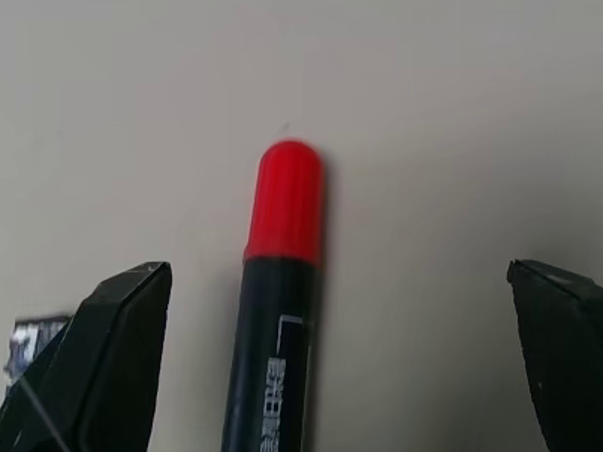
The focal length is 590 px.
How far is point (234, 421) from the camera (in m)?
0.135
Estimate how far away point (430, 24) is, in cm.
17.1
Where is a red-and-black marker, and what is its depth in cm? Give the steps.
Location: (283, 219)
Endpoints: (237, 317), (313, 325)
Span in the image = sqrt((313 - 237)^2 + (325 - 317)^2) = 76 px
Real span ≈ 1.9 cm
Depth = focal length * real span / span in the image = 590 * 1.9 / 76 = 14.8 cm
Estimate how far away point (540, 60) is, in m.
0.163
